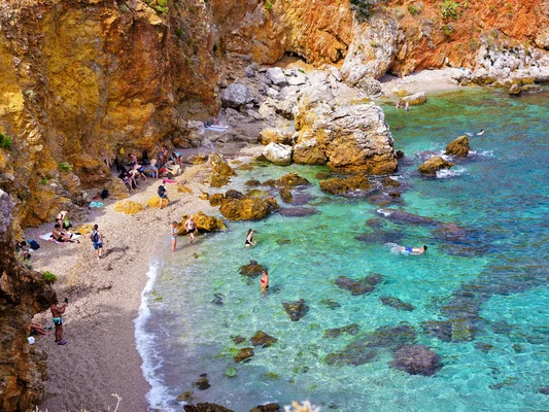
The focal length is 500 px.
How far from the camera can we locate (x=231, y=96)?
44.0 m

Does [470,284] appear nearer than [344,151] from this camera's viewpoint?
Yes

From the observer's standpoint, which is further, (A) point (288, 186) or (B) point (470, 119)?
(B) point (470, 119)

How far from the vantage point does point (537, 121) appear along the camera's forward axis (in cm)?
4287

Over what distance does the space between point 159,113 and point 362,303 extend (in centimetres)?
2071

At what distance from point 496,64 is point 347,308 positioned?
5338cm

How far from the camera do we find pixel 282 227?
2536 cm

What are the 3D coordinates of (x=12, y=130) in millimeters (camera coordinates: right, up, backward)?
(-11593, 3355, -22432)

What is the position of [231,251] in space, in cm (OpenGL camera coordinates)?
(-199, -211, -2310)

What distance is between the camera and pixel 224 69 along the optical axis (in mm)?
49051

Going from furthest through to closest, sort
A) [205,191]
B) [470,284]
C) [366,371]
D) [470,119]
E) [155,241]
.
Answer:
[470,119] > [205,191] > [155,241] > [470,284] > [366,371]

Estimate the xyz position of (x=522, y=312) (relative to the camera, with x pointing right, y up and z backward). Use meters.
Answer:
(8.78, -3.77, -17.62)

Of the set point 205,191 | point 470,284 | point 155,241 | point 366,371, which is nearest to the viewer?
point 366,371

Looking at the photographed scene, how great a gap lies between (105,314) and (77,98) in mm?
14049

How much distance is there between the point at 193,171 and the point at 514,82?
43.1 meters

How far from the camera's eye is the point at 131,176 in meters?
29.1

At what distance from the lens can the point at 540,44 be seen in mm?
63546

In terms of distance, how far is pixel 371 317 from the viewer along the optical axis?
704 inches

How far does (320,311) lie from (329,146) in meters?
17.5

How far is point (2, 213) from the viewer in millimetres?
9683

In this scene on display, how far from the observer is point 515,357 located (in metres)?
15.5

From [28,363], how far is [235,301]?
30.2 feet
